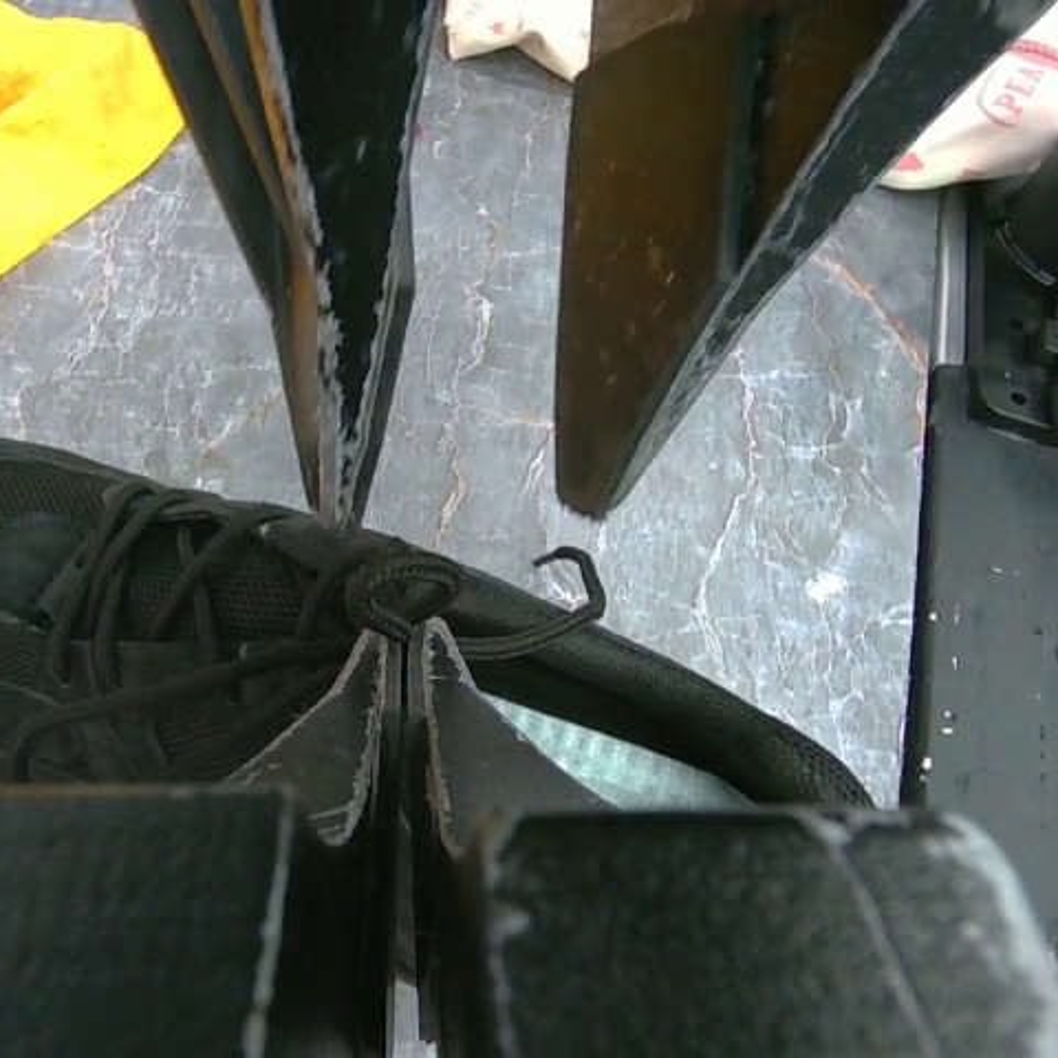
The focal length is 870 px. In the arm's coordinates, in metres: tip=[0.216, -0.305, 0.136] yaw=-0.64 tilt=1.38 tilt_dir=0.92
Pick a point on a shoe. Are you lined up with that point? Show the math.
Shoe: pixel (69, 618)
Spot straight below the gripper: (395, 794)
Offset right in the picture ≈ -0.075 m
Offset up in the picture ≈ 0.020 m
Picture right, in the arm's axes = (cos(yaw), sin(yaw)) = (cos(-0.64), sin(-0.64)) = (0.802, -0.597)
Picture up, in the arm's axes = (-sin(yaw), cos(yaw)) = (0.597, 0.802)
Move = offset right * picture right + offset up * picture up = -0.075 * (0.802, -0.597) + 0.020 * (0.597, 0.802) = (-0.048, 0.061) m
Goal = tip + move = (0.216, -0.305) + (-0.048, 0.061) = (0.168, -0.244) m
Distance to move = sqrt((-0.048)^2 + 0.061^2) = 0.078 m
Lined up (within 0.02 m)? 0.078 >= 0.02, so no
